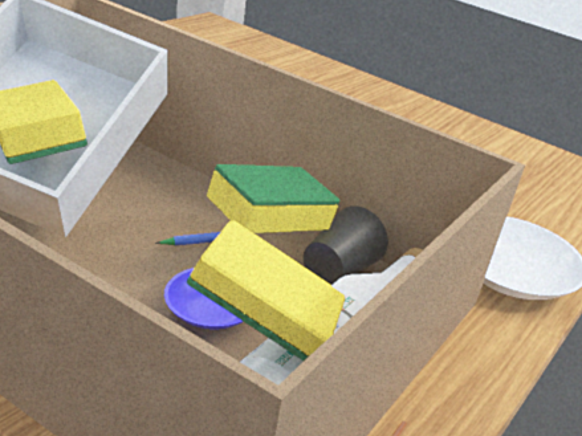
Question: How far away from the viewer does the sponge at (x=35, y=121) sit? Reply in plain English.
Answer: Approximately 62.8 cm.

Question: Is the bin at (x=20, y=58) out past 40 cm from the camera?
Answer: Yep.

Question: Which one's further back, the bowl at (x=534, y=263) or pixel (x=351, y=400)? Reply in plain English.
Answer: Farther: the bowl at (x=534, y=263)

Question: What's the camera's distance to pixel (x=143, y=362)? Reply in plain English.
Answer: Maybe 43.5 cm.

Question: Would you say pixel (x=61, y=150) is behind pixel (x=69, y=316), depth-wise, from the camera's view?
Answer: Yep.

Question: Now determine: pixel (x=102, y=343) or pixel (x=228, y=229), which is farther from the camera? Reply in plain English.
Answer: It's pixel (x=228, y=229).

